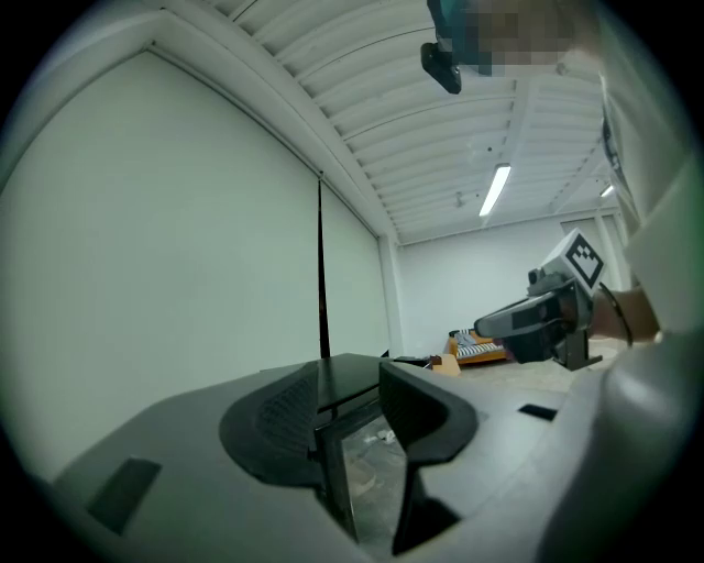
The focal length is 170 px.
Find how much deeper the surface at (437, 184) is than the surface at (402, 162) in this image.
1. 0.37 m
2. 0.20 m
1
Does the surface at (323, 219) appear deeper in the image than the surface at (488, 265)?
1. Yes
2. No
2
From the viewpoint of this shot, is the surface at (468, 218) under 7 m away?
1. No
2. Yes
2
